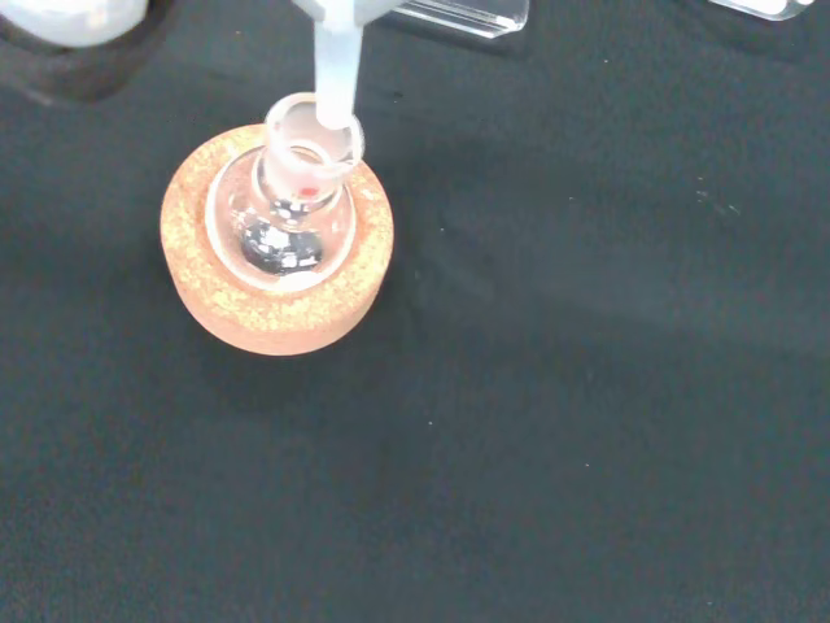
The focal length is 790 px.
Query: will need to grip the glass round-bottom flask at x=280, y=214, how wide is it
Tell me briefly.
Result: Around 45mm across.
